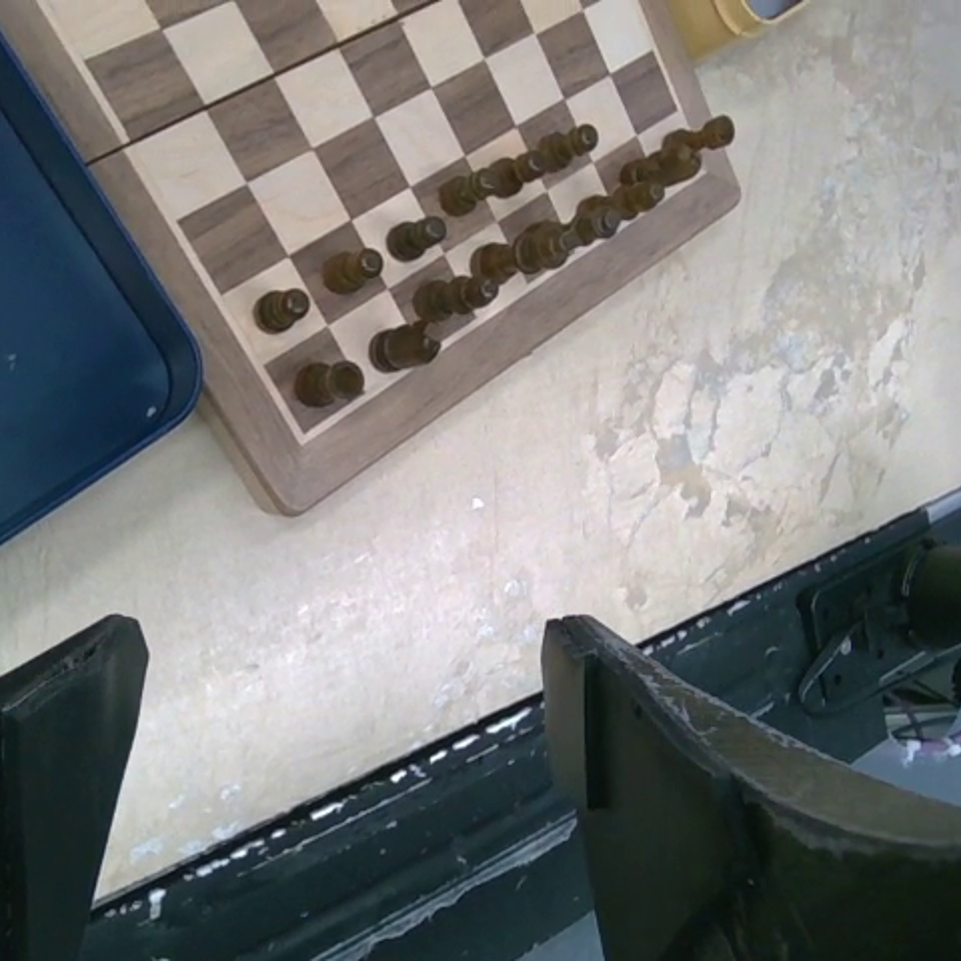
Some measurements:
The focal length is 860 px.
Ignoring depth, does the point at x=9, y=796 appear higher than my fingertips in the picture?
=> No.
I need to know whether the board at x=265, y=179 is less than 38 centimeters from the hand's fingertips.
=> Yes.
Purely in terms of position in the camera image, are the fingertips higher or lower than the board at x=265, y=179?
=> Lower.
